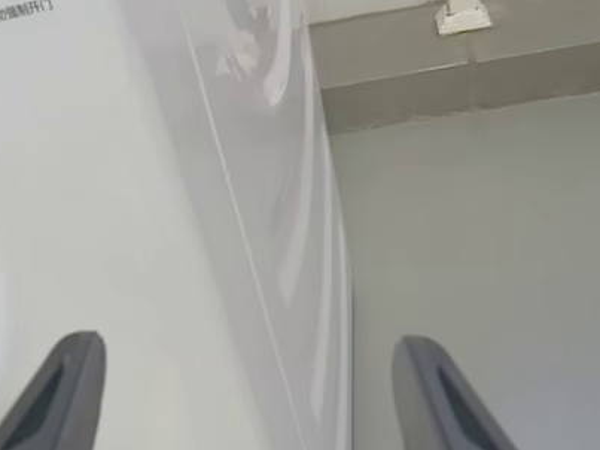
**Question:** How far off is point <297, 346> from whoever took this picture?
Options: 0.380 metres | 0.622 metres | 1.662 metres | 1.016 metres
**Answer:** 0.380 metres

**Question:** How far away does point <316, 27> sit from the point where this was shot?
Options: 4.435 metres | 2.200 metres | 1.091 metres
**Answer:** 1.091 metres

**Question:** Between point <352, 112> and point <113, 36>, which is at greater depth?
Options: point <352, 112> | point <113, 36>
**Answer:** point <352, 112>

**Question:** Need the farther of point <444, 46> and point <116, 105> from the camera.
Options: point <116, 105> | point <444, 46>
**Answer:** point <444, 46>

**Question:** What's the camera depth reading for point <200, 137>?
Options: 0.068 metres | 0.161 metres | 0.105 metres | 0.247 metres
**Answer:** 0.247 metres

